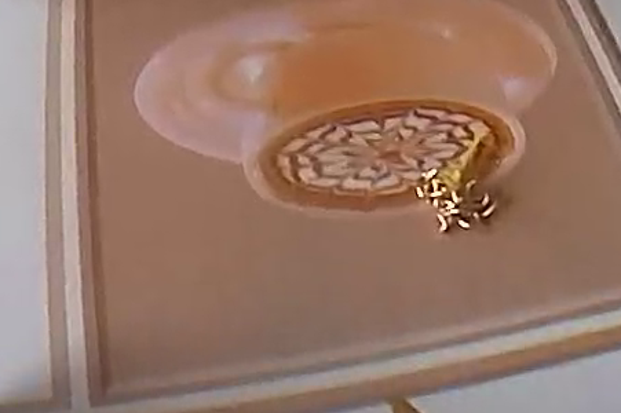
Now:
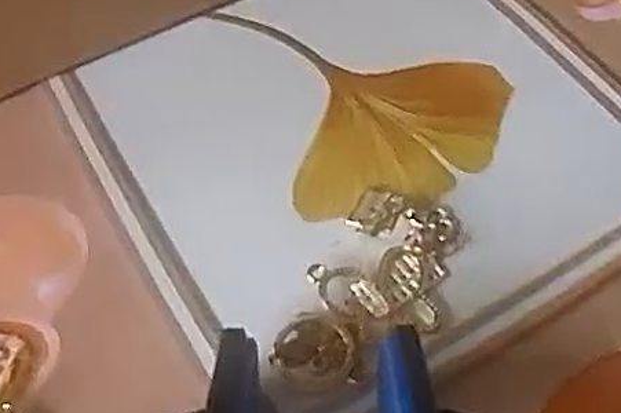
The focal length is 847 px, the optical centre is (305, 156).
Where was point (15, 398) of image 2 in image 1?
[478, 178]
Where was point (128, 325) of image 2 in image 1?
[591, 142]
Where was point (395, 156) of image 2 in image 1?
out of view
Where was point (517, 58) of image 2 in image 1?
out of view
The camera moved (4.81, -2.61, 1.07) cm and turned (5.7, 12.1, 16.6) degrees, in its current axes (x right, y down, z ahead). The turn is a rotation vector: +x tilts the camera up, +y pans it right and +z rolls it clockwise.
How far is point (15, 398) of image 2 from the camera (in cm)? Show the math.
Same point in image 1: (478, 178)
Lens distortion: too large to triangulate
Depth ≈ 12.8 cm
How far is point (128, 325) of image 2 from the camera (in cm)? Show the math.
Same point in image 1: (591, 142)
Lens distortion: too large to triangulate
Depth ≈ 13.7 cm
